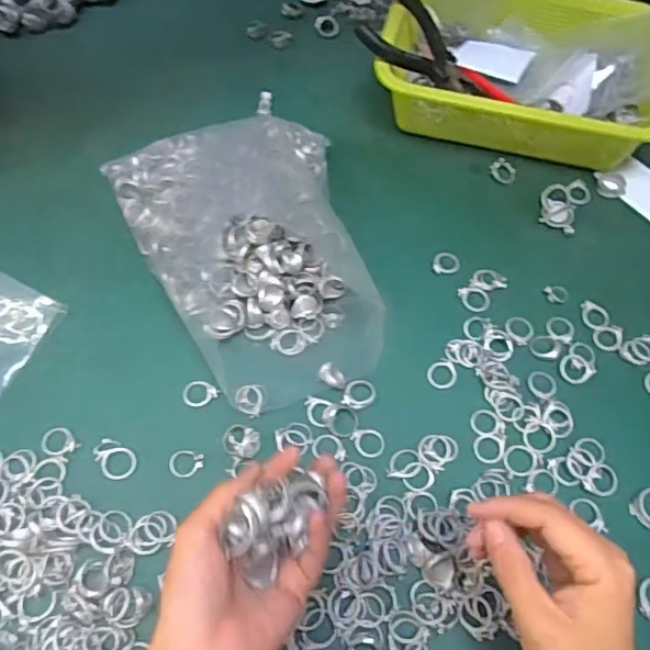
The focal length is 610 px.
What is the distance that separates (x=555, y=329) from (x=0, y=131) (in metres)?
0.539

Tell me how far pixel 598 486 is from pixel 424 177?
1.034 feet

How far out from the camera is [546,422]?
0.451m

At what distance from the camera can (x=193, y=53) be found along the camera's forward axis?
26.09 inches

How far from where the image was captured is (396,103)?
589 mm

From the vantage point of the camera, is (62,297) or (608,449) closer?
(608,449)

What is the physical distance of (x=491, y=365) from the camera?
0.477m

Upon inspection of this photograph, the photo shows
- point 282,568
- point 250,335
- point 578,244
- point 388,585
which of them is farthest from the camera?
point 578,244

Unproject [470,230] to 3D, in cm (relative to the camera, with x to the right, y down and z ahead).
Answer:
(13.1, -8.4, 55.1)

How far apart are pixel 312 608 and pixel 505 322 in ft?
0.881

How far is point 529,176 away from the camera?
1.934ft

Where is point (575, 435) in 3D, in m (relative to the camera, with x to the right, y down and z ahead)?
(0.187, 0.083, 0.448)

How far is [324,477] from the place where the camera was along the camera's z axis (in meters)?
0.352

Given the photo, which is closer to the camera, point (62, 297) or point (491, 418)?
point (491, 418)

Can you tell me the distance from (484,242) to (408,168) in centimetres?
10.8

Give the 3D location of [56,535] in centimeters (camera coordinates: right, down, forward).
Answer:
(-17.6, 13.9, 39.9)

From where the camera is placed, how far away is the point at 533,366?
47.9cm

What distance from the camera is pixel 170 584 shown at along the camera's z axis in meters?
0.301

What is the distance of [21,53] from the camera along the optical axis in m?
0.655

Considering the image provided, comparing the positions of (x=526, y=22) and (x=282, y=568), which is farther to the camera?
(x=526, y=22)

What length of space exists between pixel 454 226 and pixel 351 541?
296 mm

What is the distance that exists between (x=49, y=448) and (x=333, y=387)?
0.208 meters

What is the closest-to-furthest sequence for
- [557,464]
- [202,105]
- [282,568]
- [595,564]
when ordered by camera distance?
[595,564], [282,568], [557,464], [202,105]
